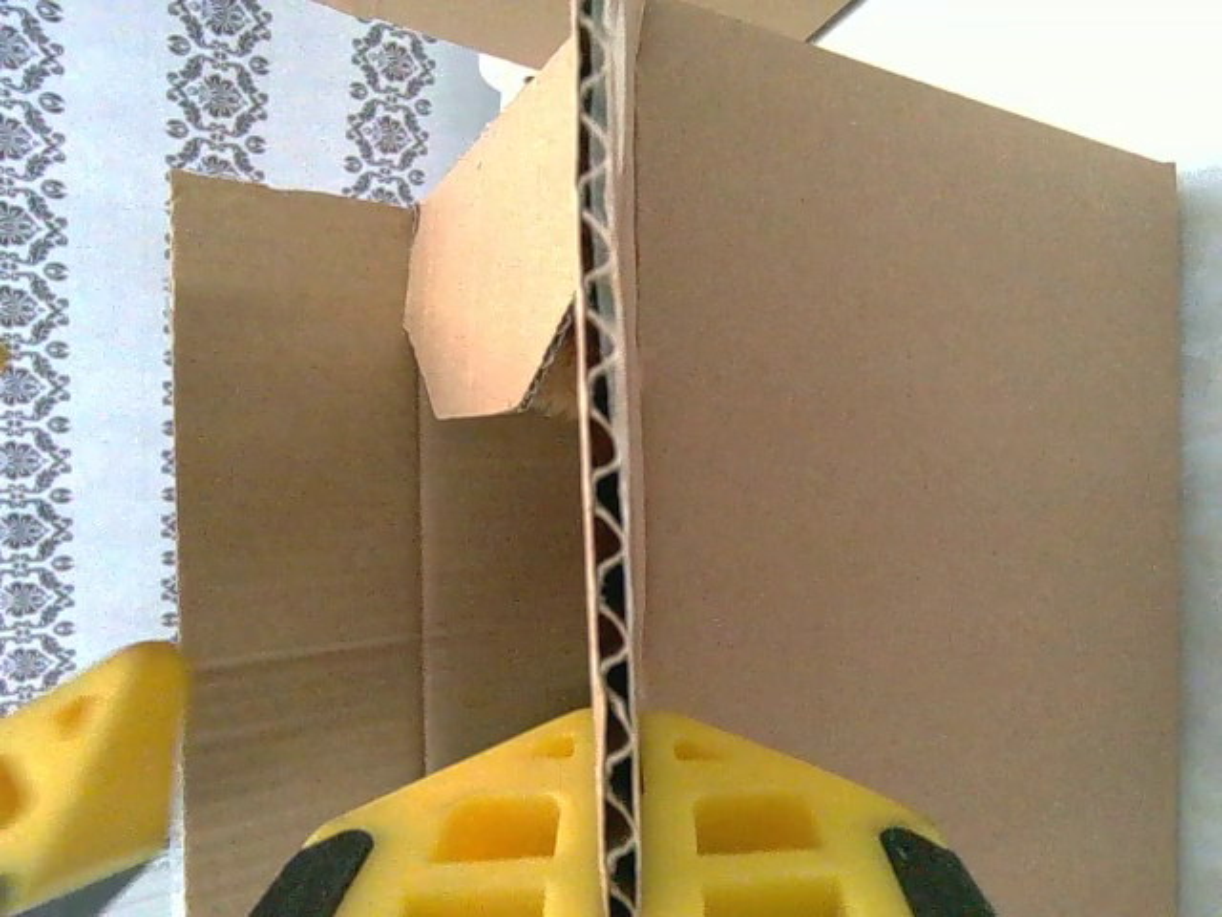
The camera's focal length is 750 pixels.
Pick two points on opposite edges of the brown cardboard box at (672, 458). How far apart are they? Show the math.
Actual size: about 26.1 cm
Endpoints: (178, 458), (1177, 458)
Apparent size = 1177 - 178 = 999 px
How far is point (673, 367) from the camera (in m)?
0.119
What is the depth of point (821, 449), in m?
0.136
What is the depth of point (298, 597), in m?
0.207
